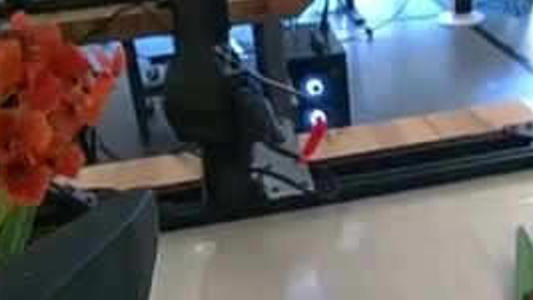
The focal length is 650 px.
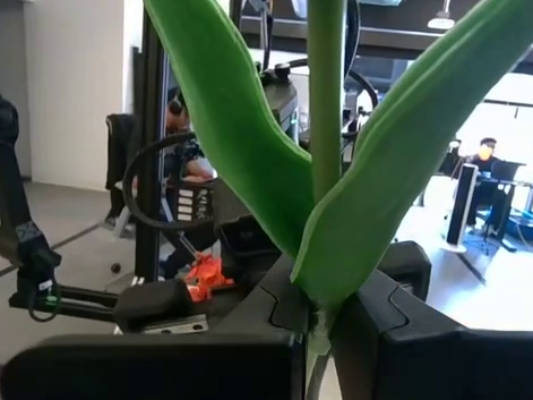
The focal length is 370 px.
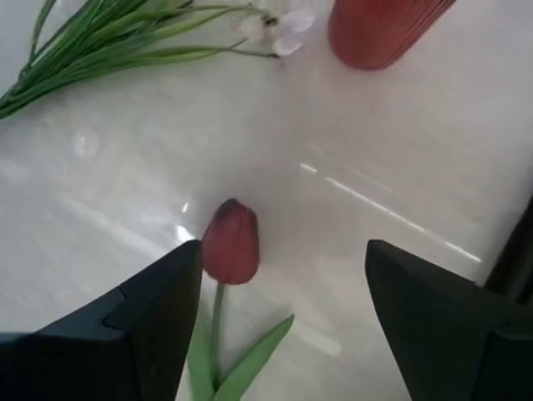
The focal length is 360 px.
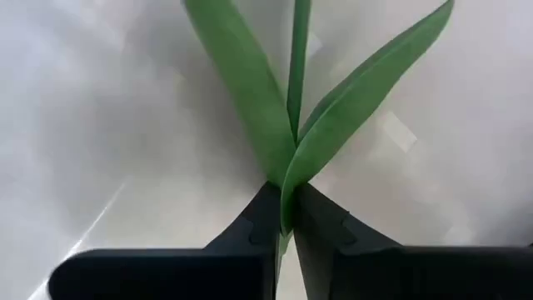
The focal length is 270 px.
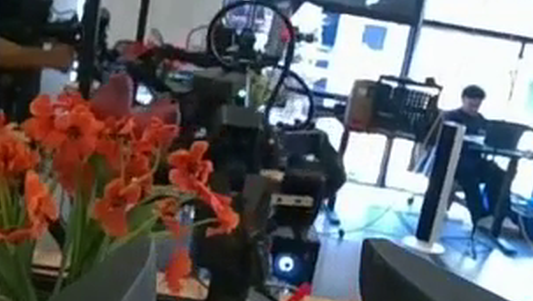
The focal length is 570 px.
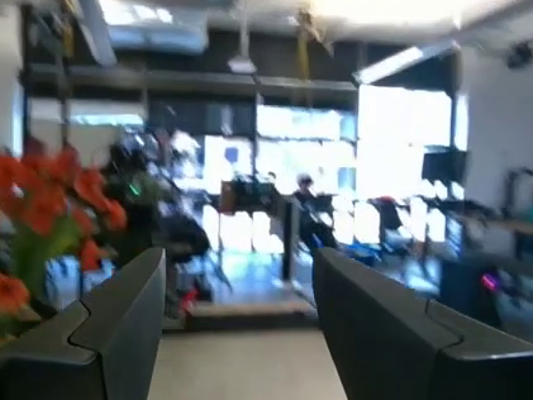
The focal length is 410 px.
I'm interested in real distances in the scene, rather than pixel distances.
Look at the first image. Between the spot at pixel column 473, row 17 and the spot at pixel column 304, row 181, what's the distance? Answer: 4010 millimetres
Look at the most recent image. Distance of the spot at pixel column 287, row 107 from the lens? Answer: 4945 millimetres
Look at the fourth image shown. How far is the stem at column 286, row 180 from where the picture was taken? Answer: 102 millimetres
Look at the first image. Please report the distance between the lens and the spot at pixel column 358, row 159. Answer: 746 millimetres
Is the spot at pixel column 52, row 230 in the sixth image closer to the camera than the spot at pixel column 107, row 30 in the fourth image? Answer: no
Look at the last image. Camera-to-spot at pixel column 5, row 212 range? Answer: 390 millimetres
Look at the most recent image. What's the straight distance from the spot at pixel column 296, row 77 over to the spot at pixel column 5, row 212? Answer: 4797 millimetres
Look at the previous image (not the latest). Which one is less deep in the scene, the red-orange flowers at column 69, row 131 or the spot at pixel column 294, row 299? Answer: the red-orange flowers at column 69, row 131
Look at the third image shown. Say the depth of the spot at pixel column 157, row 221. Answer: 224 millimetres
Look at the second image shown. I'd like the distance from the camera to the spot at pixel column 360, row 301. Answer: 71 millimetres
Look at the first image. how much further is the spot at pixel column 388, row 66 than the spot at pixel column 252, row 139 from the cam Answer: 2927 millimetres
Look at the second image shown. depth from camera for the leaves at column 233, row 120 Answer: 82 millimetres
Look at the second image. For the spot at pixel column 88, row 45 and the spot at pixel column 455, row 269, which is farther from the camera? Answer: the spot at pixel column 88, row 45
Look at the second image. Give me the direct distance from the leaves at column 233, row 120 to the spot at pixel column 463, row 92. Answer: 46 millimetres
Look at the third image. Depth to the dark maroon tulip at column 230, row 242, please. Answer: 197 millimetres
